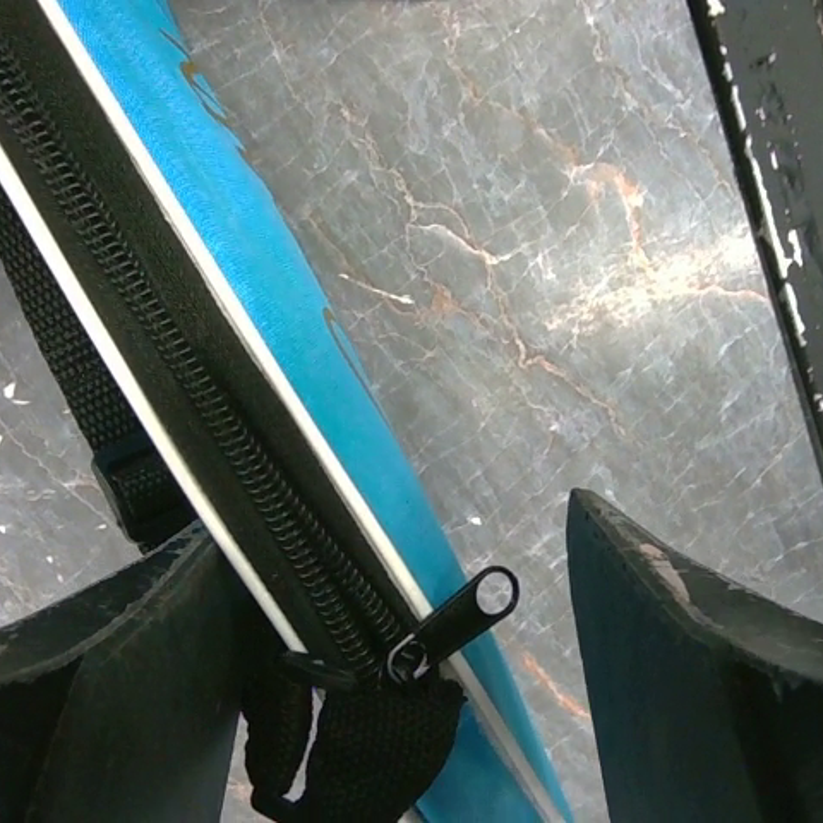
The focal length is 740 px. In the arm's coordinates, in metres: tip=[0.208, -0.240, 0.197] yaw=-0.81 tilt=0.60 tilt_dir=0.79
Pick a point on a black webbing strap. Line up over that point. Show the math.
Black webbing strap: at (138, 484)
Spot straight below the gripper: (415, 506)
Offset right in the image ≈ -0.050 m
Offset up in the image ≈ 0.010 m
Image right, in the arm's axes = (cos(yaw), sin(yaw)) = (cos(-0.81), sin(-0.81)) = (0.689, -0.724)
Image up, in the arm's axes = (-sin(yaw), cos(yaw)) = (0.724, 0.689)
Move = offset right * image right + offset up * image up = -0.050 * (0.689, -0.724) + 0.010 * (0.724, 0.689) = (-0.027, 0.043) m
Goal = tip + move = (0.208, -0.240) + (-0.027, 0.043) = (0.181, -0.197) m
Distance to move = sqrt((-0.027)^2 + 0.043^2) = 0.051 m
Lined up already (within 0.02 m)? 0.051 >= 0.02, so no
